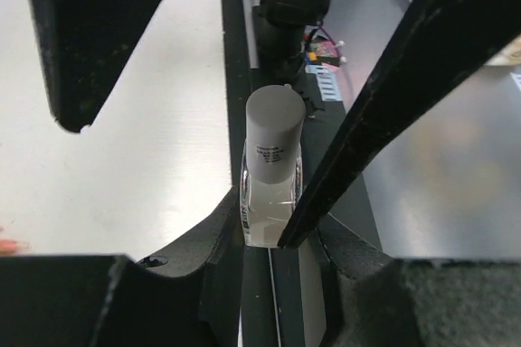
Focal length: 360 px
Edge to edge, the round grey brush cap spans 1.5 centimeters.
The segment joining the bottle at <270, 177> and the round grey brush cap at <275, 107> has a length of 2.3 centimeters.
